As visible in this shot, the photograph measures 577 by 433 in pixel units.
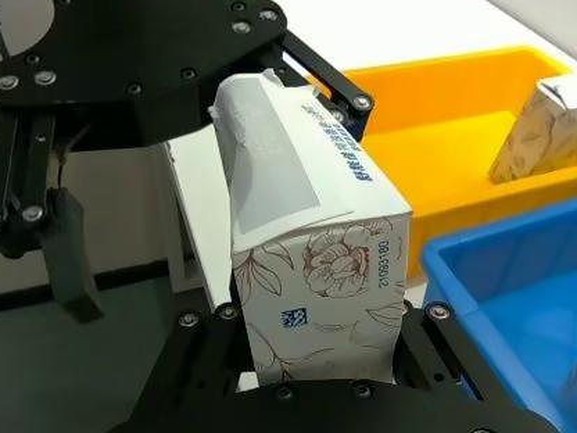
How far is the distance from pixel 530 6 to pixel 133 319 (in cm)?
96.9

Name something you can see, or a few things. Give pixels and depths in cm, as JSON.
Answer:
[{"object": "carton", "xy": [311, 250], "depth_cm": 11.7}]

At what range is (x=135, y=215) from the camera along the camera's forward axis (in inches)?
47.05

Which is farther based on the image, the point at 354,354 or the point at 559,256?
the point at 559,256

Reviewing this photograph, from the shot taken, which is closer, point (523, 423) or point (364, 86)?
point (523, 423)

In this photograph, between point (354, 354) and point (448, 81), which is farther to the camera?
point (448, 81)

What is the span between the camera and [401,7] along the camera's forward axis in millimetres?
774

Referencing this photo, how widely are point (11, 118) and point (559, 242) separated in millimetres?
340

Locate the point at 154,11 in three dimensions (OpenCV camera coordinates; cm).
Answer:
(-4.4, -6.7, 17.8)

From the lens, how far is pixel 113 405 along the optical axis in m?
1.07

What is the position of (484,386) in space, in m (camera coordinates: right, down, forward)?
(0.047, 0.041, 0.131)

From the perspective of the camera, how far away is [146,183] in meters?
1.14

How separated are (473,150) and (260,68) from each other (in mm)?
385

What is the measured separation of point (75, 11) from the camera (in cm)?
17.7

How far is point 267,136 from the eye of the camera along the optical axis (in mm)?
141

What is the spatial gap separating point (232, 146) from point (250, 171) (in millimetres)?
14

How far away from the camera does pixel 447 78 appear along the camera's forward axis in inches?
20.05

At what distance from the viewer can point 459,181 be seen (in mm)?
485
